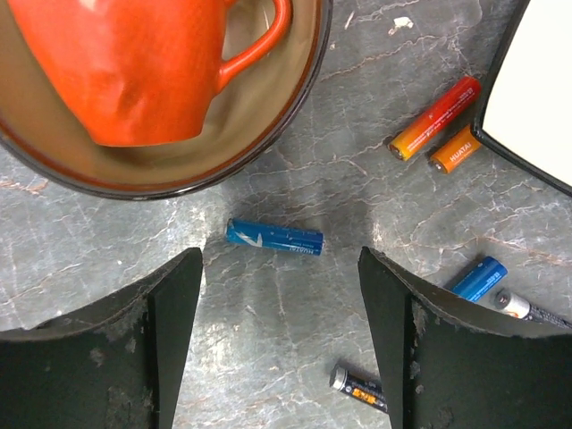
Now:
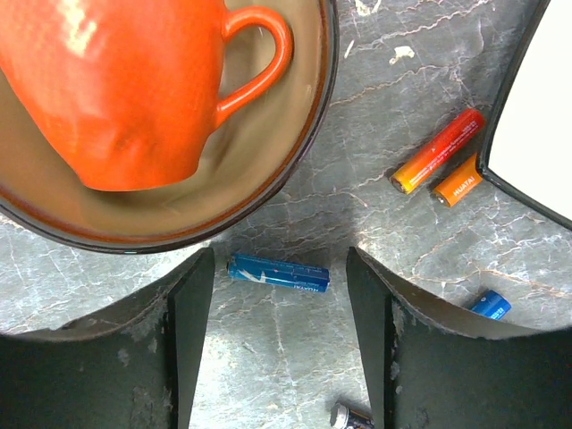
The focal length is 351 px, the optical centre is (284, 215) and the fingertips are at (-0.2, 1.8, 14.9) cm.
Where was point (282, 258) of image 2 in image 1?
[283, 224]
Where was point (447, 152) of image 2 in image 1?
[444, 119]
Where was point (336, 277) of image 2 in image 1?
[336, 243]
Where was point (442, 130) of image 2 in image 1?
[440, 99]
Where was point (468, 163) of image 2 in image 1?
[465, 129]
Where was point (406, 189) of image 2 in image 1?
[404, 156]
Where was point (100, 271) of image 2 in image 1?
[110, 235]
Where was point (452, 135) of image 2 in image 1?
[449, 102]
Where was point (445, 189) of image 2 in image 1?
[442, 156]
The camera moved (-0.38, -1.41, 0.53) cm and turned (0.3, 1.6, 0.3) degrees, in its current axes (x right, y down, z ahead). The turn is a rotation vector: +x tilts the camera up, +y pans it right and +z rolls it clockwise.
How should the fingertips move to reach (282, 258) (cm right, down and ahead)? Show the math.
Same point in image 1: (283, 224)
Lens distortion: small
Without the rotation = (283, 224) rotated by (-0.3, -1.6, -0.3) degrees = (273, 226)
Disparity in y = 226 - 258 = -32 px
Pixels from centre = 226 - 215 = 11 px
Depth = (focal length * move down - pixels from centre * move ahead) / disparity = (351 * (-1.41) - 11 * 0.53) / (-32) = (-494.91 - 5.83) / (-32) = -500.74 / (-32) = 15.6 cm
Right of the camera = (x - centre x) * depth / focal length = (282 - 284) * 15.6 / 351 = -0.1 cm
Down from the camera = (y - centre y) * depth / focal length = (258 - 215) * 15.6 / 351 = 1.9 cm
Offset = (right, down, depth) - fingertips = (-0.1, 1.9, 15.6) - (-0.2, 1.8, 14.9) = (0.1, 0.1, 0.7) cm
Between the fingers? yes
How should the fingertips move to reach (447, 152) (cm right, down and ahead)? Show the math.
Same point in image 1: (444, 119)
Lens distortion: small
Without the rotation = (444, 119) rotated by (-0.3, -1.6, -0.3) degrees = (432, 121)
Disparity in y = 121 - 152 = -31 px
Pixels from centre = 121 - 215 = -94 px
Depth = (focal length * move down - pixels from centre * move ahead) / disparity = (351 * (-1.41) - (-94) * 0.53) / (-31) = (-494.91 - (-49.82)) / (-31) = -445.09 / (-31) = 14.4 cm
Right of the camera = (x - centre x) * depth / focal length = (447 - 284) * 14.4 / 351 = 6.7 cm
Down from the camera = (y - centre y) * depth / focal length = (152 - 215) * 14.4 / 351 = -2.6 cm
Offset = (right, down, depth) - fingertips = (6.7, -2.6, 14.4) - (-0.2, 1.8, 14.9) = (6.9, -4.4, -0.5) cm
Between the fingers? no
